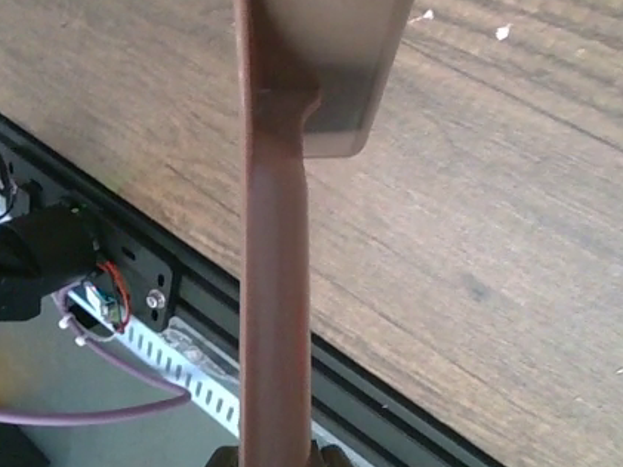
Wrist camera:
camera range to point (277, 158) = 0.086 m
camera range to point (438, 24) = 0.267 m
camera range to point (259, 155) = 0.086 m
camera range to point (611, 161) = 0.249 m
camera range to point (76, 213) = 0.430 m
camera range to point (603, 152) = 0.249 m
